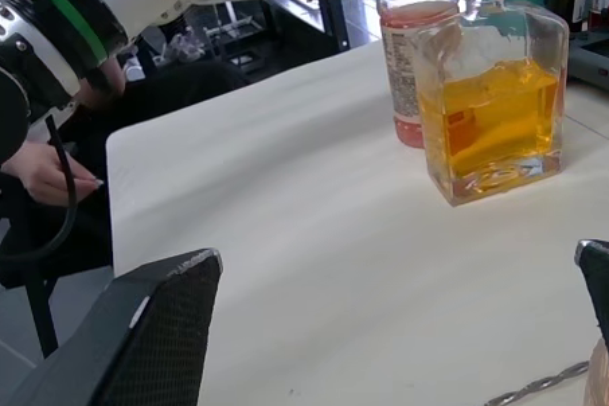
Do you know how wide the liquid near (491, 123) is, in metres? 0.095 m
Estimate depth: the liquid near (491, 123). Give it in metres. 0.355 m
